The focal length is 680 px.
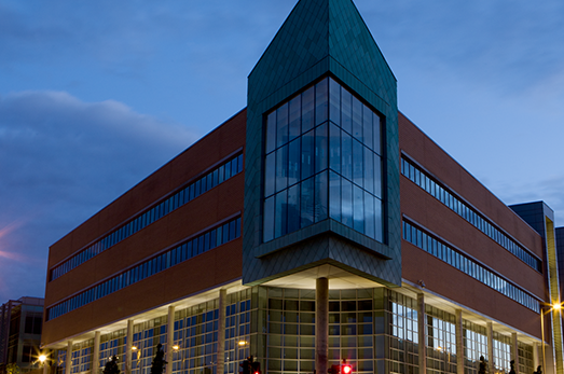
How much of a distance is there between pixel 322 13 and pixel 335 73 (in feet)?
14.9

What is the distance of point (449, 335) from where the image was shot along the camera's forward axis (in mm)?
57501

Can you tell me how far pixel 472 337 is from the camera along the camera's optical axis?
62.2 m

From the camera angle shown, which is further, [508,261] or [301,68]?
[508,261]

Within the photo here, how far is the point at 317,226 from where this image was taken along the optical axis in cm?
4087

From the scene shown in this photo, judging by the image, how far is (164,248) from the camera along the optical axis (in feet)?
191

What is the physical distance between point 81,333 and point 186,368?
2278cm

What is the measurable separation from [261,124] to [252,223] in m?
7.41

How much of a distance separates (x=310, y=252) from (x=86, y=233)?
41611 mm

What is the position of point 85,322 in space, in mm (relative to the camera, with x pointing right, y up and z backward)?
(-20663, -14345, -71668)

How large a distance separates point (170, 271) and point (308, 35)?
2252cm

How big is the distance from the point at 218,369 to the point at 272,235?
11651mm

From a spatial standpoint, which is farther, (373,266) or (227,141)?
(227,141)

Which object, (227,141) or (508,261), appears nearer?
(227,141)

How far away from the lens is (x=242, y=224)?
48491 millimetres

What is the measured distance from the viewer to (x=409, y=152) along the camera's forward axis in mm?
52436

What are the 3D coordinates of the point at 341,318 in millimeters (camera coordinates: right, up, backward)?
(4321, -9583, -48741)

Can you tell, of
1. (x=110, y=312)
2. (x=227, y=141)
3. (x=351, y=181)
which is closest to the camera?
(x=351, y=181)

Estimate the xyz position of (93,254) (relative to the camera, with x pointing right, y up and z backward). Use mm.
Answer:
(-20187, -7320, -73326)

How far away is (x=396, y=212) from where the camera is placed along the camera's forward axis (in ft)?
157

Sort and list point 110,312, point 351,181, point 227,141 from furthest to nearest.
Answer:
point 110,312 → point 227,141 → point 351,181

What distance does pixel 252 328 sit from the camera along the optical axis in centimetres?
4745

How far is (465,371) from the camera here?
193 ft
